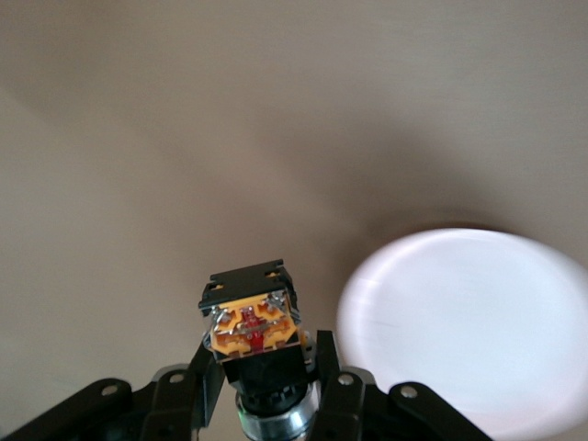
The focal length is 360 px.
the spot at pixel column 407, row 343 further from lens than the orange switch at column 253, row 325 Yes
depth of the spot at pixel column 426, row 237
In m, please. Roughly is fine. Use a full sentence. From the viewpoint of this photo, the spot at pixel column 426, row 237 is 0.27 metres away.
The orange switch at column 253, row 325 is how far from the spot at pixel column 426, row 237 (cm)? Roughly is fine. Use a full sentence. The vector from the spot at pixel column 426, row 237 to the orange switch at column 253, row 325 has a length of 18 centimetres.
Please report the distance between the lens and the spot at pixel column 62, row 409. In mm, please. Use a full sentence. The camera sees the spot at pixel column 62, row 409 at a depth of 101 millimetres.
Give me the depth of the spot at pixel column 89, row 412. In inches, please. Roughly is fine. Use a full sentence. The spot at pixel column 89, row 412 lies at roughly 4 inches from the camera.
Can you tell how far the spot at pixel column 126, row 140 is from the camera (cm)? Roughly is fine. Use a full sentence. The range from the camera to the spot at pixel column 126, row 140 is 35 centimetres.
